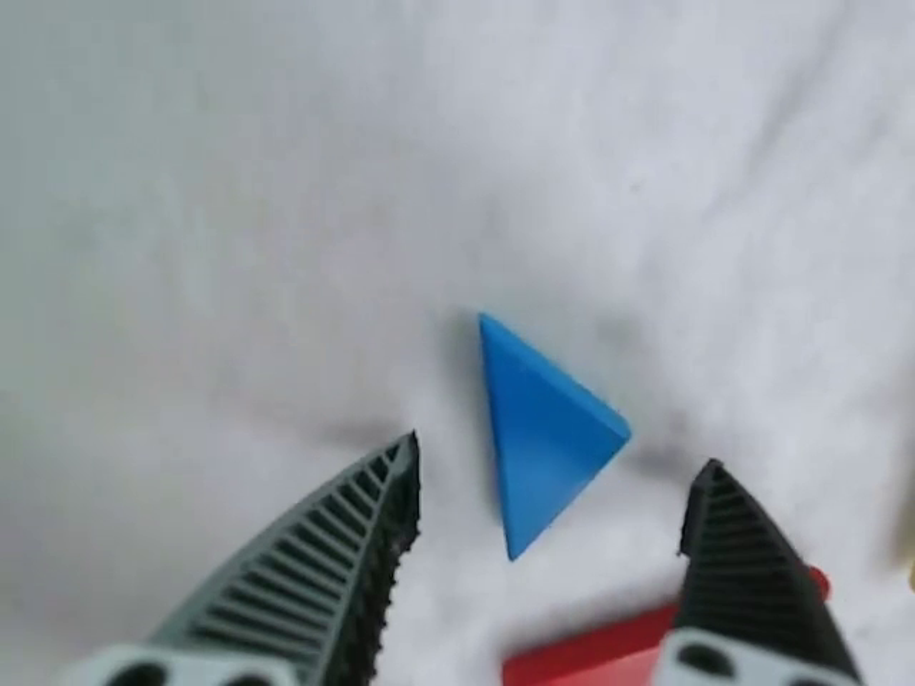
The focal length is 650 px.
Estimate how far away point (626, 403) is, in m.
0.12
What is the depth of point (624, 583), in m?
0.13
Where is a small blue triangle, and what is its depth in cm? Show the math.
Pixel: (552, 429)
Edge pixels: (492, 437), (625, 421)
Apparent span = sqrt((625 - 492)**2 + (437 - 421)**2) = 134 px
Actual span ~ 2.3 cm
Depth = focal length * actual span / apparent span = 650 * 2.3 / 134 = 11.2 cm
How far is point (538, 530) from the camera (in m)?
0.12
